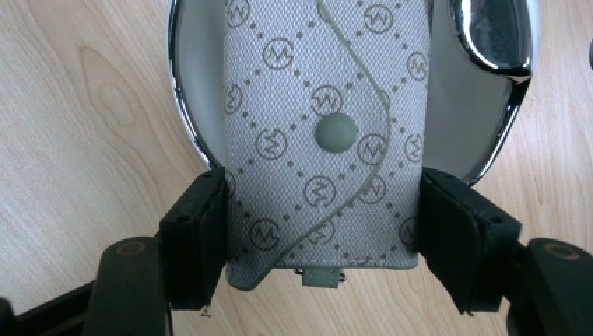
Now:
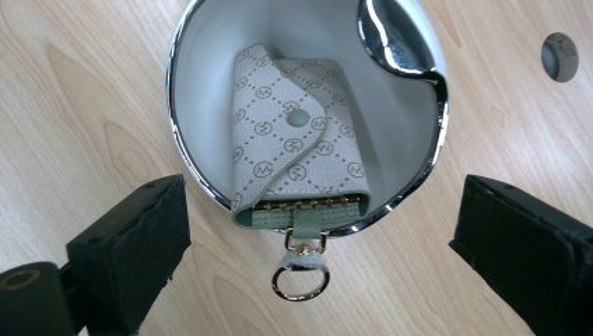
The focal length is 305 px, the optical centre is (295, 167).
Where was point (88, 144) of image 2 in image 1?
[59, 72]
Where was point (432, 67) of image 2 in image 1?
[526, 61]
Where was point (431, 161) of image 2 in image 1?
[480, 171]
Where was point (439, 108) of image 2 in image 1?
[510, 111]
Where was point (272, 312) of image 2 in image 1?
hidden
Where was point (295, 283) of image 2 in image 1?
hidden
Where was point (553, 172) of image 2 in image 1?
[560, 170]
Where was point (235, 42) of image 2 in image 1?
out of view
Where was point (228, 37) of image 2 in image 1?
out of view
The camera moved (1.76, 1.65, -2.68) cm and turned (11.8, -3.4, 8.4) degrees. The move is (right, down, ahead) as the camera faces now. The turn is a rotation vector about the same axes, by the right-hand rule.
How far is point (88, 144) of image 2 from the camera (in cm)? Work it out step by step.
In image 1: (59, 72)
Lens distortion: small
With the camera's turn undone = (59, 72) rotated by (-11.8, 3.4, -8.4) degrees = (87, 171)
Parallax in y = 171 - 144 = 27 px
Pixels from centre = 171 - 167 = 4 px
Depth = (focal length * move down - pixels from centre * move ahead) / parallax = (305 * 1.65 - 4 * (-2.68)) / 27 = (503.25 - (-10.72)) / 27 = 513.97 / 27 = 19.0 cm
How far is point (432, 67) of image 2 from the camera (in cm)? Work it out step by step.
In image 1: (526, 61)
Lens distortion: small
With the camera's turn undone = (526, 61) rotated by (-11.8, 3.4, -8.4) degrees = (527, 92)
Parallax in x = 527 - 432 = 95 px
Pixels from centre = 527 - 295 = 232 px
Depth = (focal length * move right - pixels from centre * move ahead) / parallax = (305 * 1.76 - 232 * (-2.68)) / 95 = (536.8 - (-621.76)) / 95 = 1158.56 / 95 = 12.2 cm
